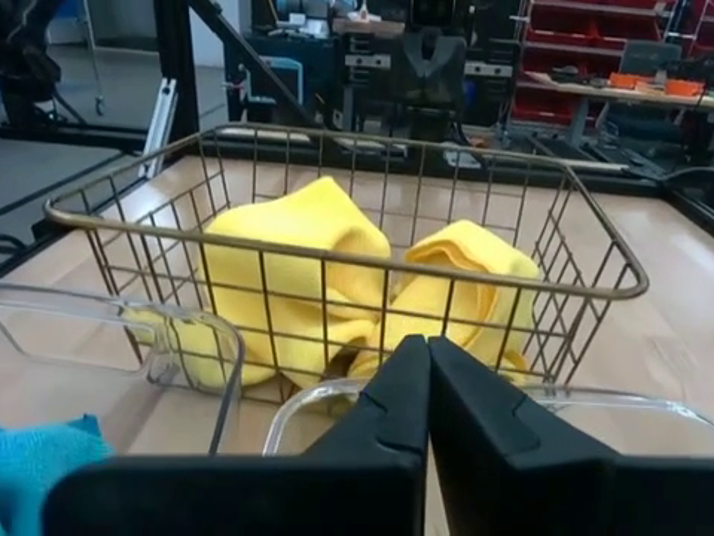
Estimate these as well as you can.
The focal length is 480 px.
From the camera's viewpoint, the closer of the spot at 158,142 and the spot at 585,326 is the spot at 585,326.
From the viewpoint of this photo, the spot at 307,125 is 0.70 m away.
Relative to the camera, the spot at 317,43 sits at a depth of 2.43 m.
